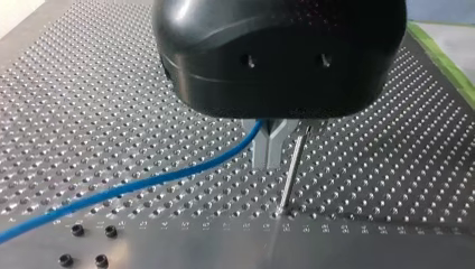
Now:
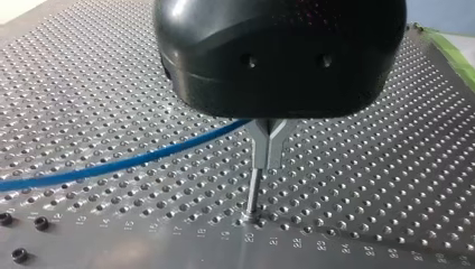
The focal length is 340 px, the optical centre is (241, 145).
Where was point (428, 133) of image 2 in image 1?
[416, 123]
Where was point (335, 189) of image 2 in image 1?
[348, 180]
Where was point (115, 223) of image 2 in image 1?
[173, 225]
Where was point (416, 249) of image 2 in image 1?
[418, 225]
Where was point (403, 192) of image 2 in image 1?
[402, 177]
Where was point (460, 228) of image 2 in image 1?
[451, 204]
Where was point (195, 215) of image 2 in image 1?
[238, 212]
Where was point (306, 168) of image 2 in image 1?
[320, 163]
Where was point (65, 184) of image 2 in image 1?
[119, 194]
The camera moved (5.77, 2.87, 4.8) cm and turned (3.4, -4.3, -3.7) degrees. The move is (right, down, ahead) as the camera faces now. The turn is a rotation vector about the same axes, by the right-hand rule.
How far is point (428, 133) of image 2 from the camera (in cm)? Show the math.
Same point in image 1: (416, 123)
Lens distortion: small
Without the rotation = (416, 123) rotated by (-3.4, 4.3, 3.7) degrees = (450, 155)
Shift in x = 450 - 428 = 22 px
Pixels from centre = 450 - 241 = 209 px
Depth = (focal length * move right - pixels from centre * move ahead) / shift = (340 * 5.77 - 209 * 4.8) / 22 = (1961.8 - 1003.2) / 22 = 958.6 / 22 = 43.6 cm
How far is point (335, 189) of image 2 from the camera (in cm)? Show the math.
Same point in image 1: (348, 180)
Lens distortion: small
Without the rotation = (348, 180) rotated by (-3.4, 4.3, 3.7) degrees = (375, 210)
Shift in x = 375 - 335 = 40 px
Pixels from centre = 375 - 241 = 134 px
Depth = (focal length * move right - pixels from centre * move ahead) / shift = (340 * 5.77 - 134 * 4.8) / 40 = (1961.8 - 643.2) / 40 = 1318.6 / 40 = 33.0 cm
